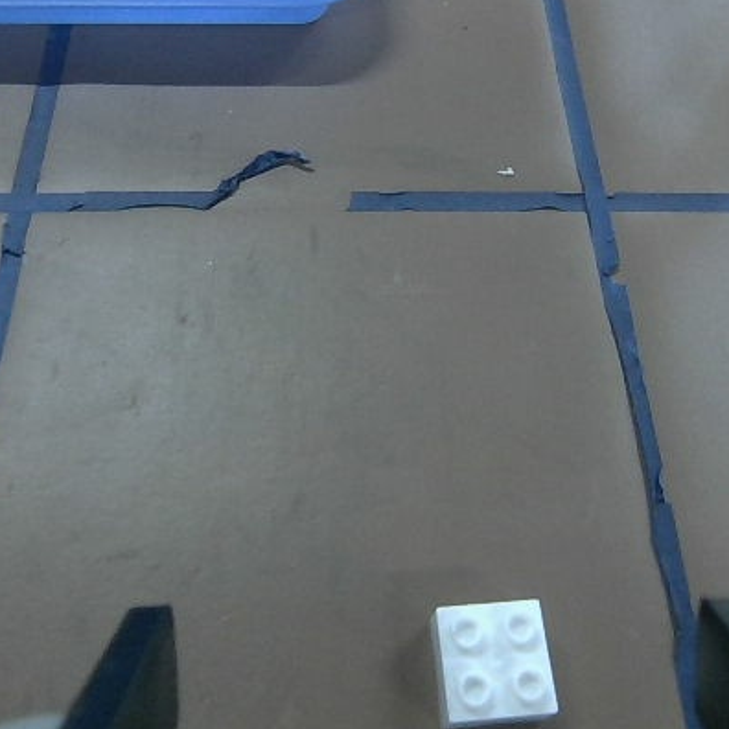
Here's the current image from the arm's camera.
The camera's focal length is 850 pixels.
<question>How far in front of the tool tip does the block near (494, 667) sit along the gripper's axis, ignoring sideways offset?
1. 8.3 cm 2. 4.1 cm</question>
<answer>1.</answer>
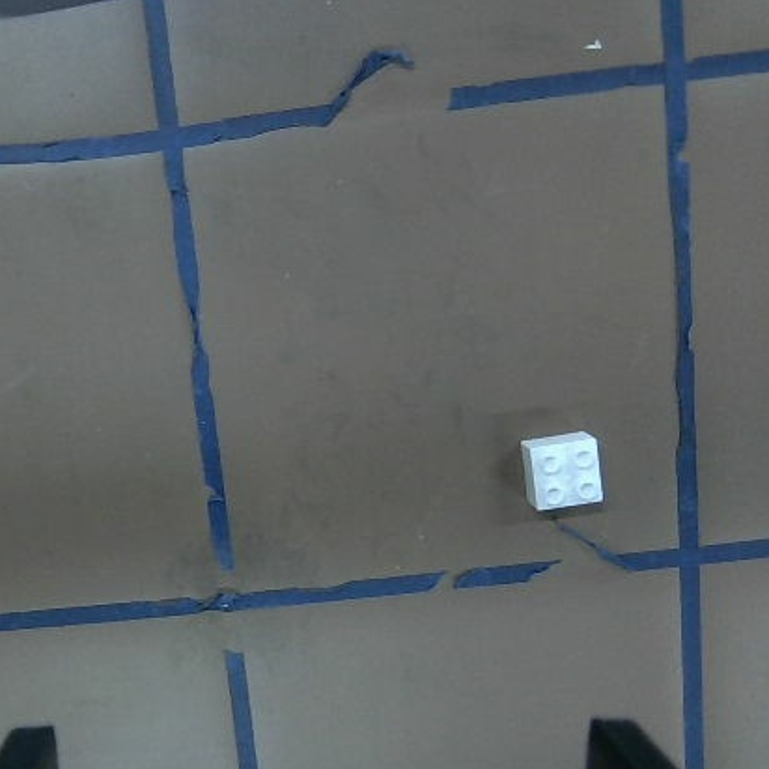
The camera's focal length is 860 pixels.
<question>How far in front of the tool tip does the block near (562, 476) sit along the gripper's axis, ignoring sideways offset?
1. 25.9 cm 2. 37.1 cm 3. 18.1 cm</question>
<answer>1.</answer>
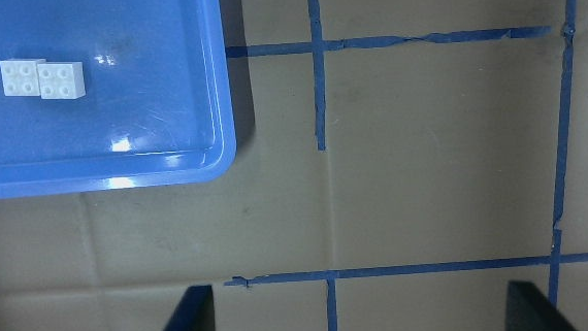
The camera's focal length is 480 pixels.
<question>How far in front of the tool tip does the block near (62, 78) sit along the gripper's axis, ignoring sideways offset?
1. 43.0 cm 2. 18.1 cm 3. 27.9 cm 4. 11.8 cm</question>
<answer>3.</answer>
